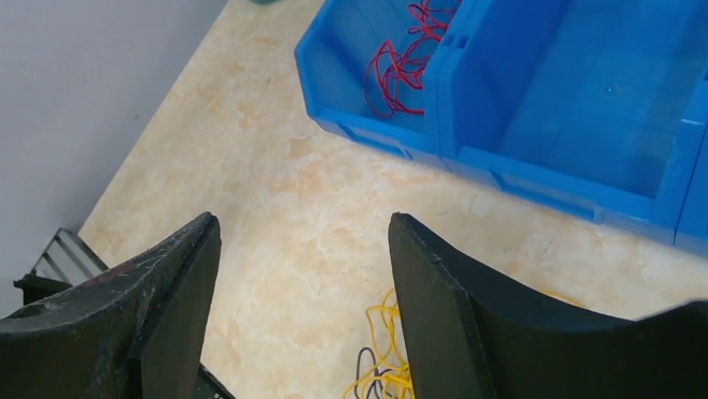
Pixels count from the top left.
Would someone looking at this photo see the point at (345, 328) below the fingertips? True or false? True.
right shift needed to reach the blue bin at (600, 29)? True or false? True.
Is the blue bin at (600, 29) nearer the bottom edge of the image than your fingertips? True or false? False.
